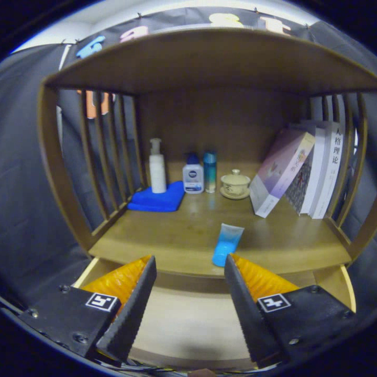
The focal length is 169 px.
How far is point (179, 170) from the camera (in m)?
0.531
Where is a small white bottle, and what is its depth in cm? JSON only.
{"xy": [193, 177], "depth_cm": 48.7}
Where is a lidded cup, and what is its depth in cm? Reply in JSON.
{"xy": [235, 184], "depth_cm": 43.5}
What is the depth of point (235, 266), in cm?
11.8
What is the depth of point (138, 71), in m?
0.226
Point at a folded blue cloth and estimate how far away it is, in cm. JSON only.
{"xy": [159, 200], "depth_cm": 43.2}
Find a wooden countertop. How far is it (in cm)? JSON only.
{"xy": [169, 235], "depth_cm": 33.3}
